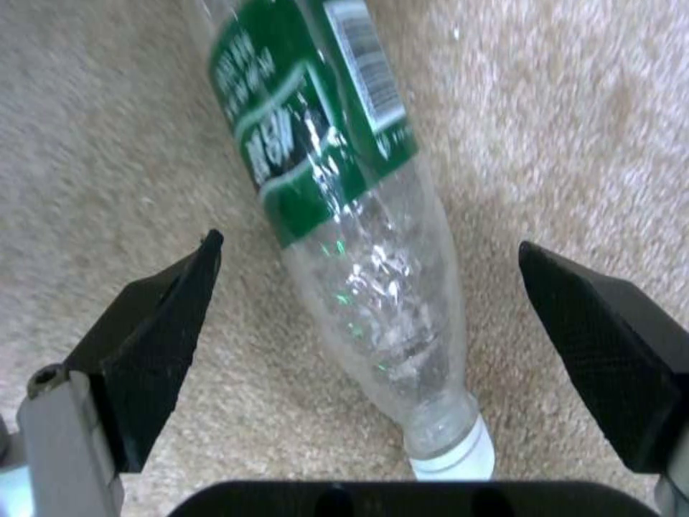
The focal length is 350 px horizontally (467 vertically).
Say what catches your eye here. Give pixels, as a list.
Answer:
- clear bottle [359, 236]

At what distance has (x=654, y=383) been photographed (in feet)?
0.23

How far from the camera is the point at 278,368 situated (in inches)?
6.39

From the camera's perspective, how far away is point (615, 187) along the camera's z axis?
16.8 centimetres

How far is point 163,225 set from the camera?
161 mm

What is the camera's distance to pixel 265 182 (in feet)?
0.37

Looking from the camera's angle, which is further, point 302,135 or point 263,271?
point 263,271

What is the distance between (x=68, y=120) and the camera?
159mm

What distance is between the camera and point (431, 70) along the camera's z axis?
0.542 ft

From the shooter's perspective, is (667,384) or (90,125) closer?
(667,384)

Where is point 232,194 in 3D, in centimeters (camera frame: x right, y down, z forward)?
(-5.2, -2.3, 16.3)

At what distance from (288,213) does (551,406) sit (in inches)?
5.65

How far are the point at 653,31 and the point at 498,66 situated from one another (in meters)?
0.08

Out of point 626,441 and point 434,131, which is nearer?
point 626,441

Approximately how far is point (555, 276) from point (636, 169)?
112mm

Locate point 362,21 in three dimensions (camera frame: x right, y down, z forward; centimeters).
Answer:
(0.6, -5.6, 10.9)

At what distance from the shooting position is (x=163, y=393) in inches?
3.48

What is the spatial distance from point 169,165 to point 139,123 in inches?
0.80
